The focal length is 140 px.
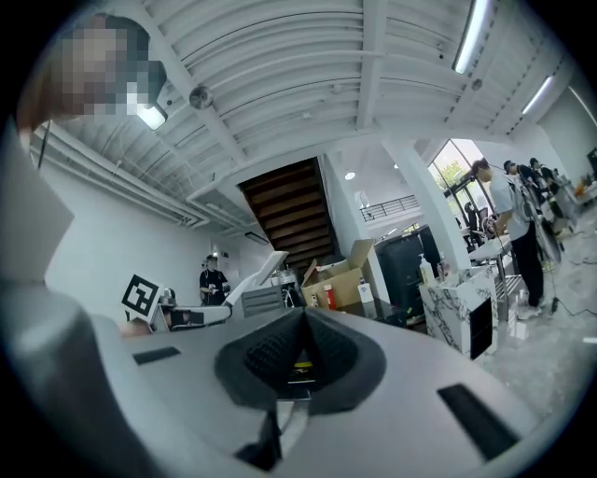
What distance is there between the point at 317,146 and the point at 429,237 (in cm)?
184.6

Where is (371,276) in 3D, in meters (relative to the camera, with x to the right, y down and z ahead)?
(0.728, 0.412, 1.361)

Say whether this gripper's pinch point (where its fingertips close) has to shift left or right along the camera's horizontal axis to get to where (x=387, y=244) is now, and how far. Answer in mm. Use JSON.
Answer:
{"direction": "right", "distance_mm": 962}

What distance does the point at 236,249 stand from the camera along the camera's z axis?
3680 mm

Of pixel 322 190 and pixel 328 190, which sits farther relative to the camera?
pixel 328 190

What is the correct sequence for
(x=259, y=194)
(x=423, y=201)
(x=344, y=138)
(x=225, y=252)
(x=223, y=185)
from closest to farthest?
(x=423, y=201) < (x=344, y=138) < (x=223, y=185) < (x=259, y=194) < (x=225, y=252)

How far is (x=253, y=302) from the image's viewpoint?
1.445m

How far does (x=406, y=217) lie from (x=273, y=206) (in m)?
4.795

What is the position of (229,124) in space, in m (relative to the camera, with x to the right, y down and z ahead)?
(-0.856, -1.320, 1.269)

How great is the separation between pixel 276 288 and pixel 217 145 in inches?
75.02

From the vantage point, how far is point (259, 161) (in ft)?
5.379

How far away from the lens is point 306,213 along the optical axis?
101.53 inches

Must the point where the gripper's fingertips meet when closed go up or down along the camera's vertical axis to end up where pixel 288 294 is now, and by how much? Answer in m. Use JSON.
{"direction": "down", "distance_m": 0.564}

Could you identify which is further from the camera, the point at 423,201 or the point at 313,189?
the point at 313,189

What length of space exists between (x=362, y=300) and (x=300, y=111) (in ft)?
6.859

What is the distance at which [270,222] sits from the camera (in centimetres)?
265.5

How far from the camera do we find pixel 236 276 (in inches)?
129.16

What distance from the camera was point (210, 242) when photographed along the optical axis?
9.192 feet

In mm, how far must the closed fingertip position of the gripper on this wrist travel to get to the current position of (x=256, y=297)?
1562

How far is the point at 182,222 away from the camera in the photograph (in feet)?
6.868

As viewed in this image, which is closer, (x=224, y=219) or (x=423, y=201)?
(x=423, y=201)

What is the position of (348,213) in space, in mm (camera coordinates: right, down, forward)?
(560, -296, 1649)

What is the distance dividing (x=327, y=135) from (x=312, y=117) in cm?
30.5

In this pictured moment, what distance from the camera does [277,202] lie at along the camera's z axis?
2416 millimetres

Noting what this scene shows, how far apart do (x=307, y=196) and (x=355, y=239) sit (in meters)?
1.194

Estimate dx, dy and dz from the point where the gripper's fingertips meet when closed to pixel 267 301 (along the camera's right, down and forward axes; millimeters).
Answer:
(-373, 635, 1317)

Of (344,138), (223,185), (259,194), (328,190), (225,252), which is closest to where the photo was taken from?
(344,138)
